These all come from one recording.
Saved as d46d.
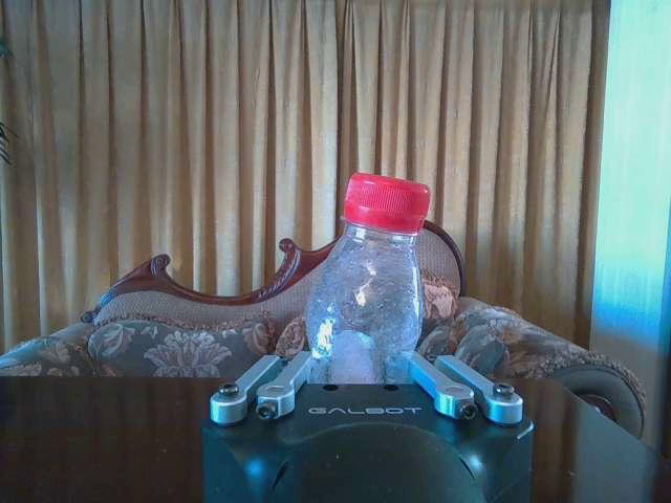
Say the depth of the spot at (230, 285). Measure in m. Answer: 2.37
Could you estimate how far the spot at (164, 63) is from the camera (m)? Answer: 2.27
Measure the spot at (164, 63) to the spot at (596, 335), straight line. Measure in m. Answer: 2.71
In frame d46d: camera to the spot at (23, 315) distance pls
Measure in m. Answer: 2.33
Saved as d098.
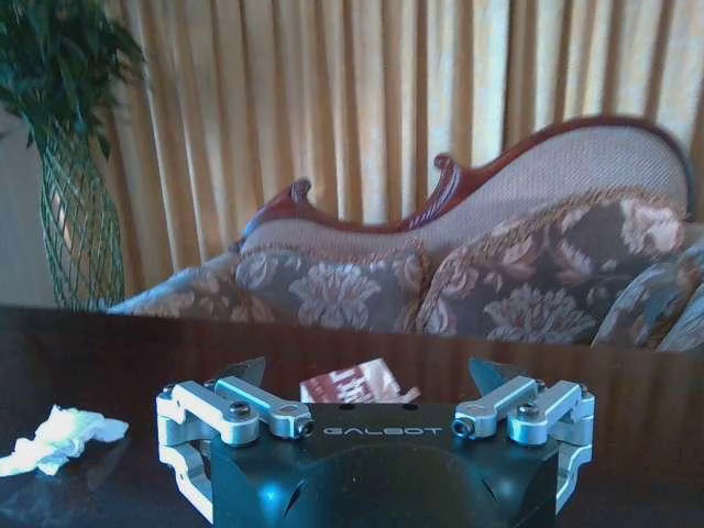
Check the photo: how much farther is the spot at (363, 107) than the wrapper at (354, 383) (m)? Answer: 1.76
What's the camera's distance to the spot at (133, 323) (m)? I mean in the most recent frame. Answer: 0.58
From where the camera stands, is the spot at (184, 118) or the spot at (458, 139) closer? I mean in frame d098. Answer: spot at (458, 139)
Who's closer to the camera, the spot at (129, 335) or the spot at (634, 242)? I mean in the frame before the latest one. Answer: spot at (129, 335)
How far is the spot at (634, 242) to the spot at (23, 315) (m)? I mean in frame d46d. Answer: 3.17
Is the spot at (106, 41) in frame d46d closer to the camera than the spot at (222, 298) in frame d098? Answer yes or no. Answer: No.
